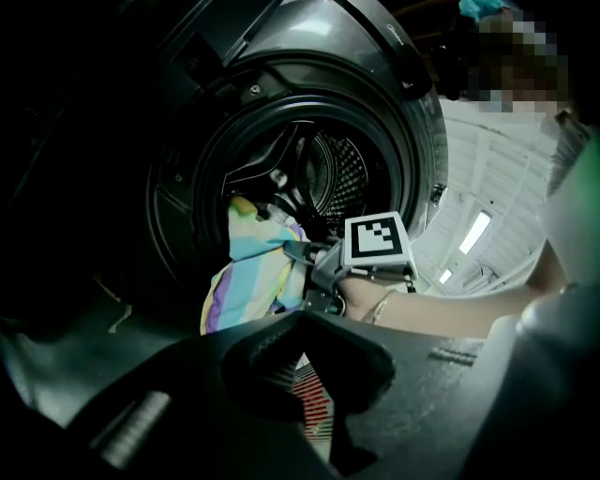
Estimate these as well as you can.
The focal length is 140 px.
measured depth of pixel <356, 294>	142 millimeters
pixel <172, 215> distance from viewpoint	157 millimeters
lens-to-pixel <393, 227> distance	136 millimeters
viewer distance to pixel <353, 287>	145 millimeters
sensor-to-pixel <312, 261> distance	190 millimeters
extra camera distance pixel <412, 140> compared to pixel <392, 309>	70 millimeters
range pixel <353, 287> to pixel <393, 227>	78 millimeters
